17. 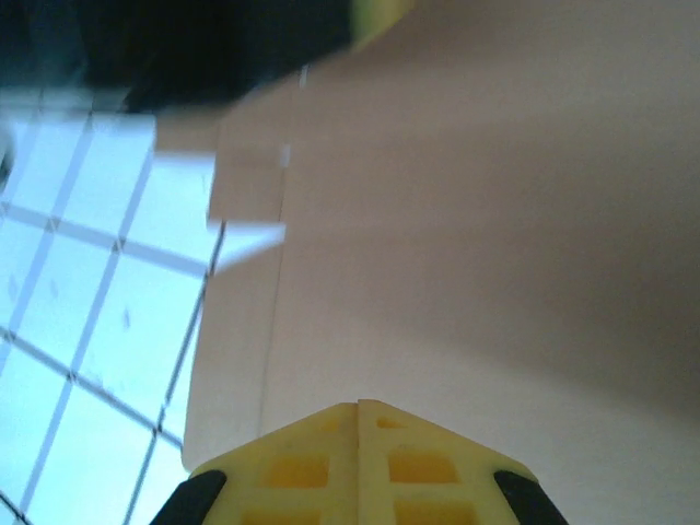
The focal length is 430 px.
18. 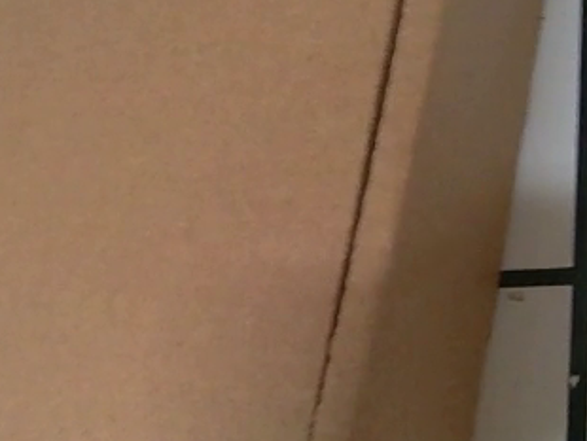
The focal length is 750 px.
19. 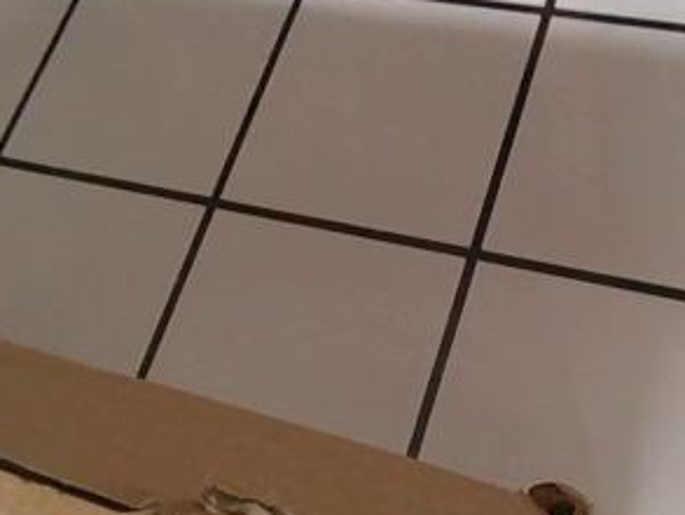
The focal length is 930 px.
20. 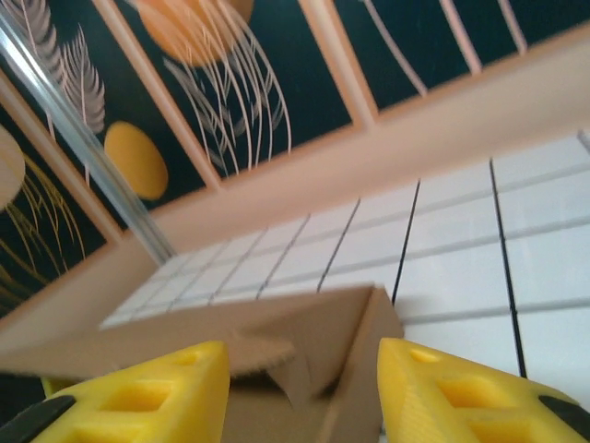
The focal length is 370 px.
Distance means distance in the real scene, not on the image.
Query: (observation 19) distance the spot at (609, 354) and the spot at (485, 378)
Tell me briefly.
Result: Straight line: 3.9 centimetres.
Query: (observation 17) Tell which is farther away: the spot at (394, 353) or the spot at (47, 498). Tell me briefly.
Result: The farther one is the spot at (47, 498).
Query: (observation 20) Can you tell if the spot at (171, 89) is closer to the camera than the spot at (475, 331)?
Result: no
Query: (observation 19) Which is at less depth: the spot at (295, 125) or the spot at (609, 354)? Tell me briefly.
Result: The spot at (609, 354) sits closer.
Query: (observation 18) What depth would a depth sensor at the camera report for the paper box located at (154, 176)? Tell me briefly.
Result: I'd estimate 16.7 centimetres.
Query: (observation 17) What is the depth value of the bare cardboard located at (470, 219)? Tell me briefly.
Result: It's roughly 20.1 centimetres from the lens.
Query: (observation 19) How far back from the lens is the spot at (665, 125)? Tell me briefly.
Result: About 30.3 centimetres.
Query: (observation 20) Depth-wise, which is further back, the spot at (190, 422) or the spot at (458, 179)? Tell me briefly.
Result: I think the spot at (458, 179).
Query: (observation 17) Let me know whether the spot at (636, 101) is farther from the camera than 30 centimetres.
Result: no
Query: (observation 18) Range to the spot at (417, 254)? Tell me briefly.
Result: Approximately 13.6 centimetres.
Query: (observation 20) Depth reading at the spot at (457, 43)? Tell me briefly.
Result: Around 48.1 centimetres.
